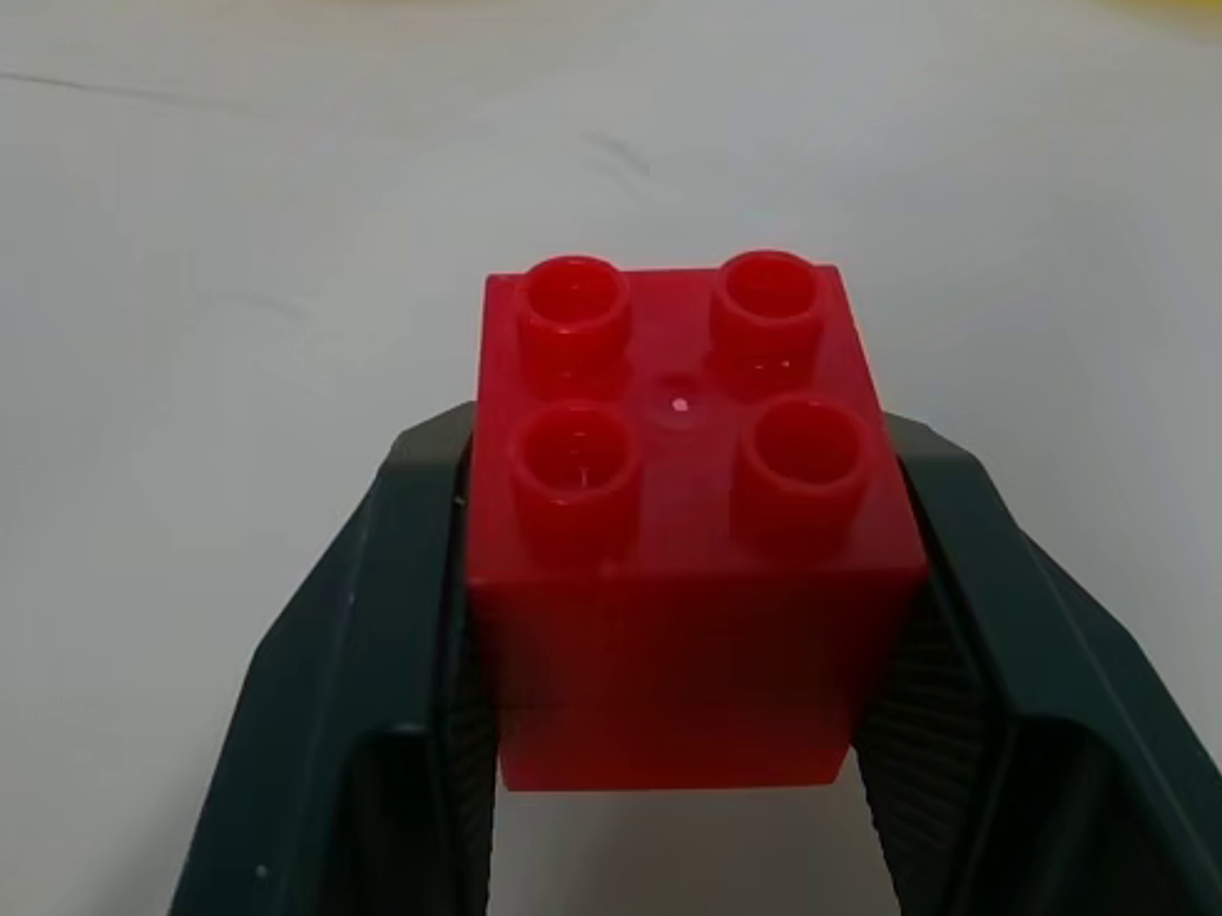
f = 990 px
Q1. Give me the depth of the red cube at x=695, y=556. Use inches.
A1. Close to 2.5 inches.

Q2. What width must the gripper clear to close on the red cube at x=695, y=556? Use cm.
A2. 3.0 centimeters, roughly.

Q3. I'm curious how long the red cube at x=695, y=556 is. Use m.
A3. Approximately 0.043 meters.

